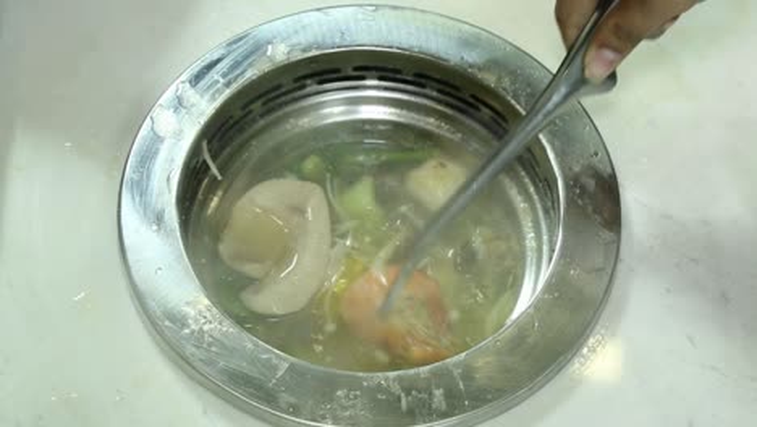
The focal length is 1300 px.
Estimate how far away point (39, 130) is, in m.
0.645
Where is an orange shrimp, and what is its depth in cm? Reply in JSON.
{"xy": [405, 319], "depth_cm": 64.7}
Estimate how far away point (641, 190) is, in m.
0.652
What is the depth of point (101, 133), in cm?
64.9
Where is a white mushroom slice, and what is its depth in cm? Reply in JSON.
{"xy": [279, 245], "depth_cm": 66.7}
